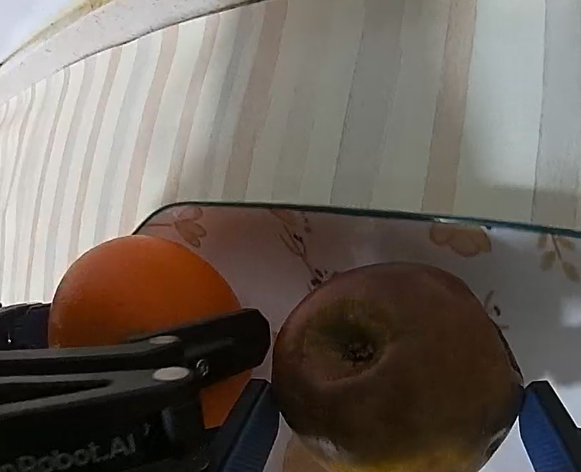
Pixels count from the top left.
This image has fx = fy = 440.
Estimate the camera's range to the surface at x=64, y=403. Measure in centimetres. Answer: 6.8cm.
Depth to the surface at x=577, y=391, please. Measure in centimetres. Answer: It's 11.1cm away.
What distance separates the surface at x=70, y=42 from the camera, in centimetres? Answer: 29.0cm, roughly.
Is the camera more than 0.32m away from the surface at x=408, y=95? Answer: No.
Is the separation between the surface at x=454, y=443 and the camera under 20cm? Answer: Yes.
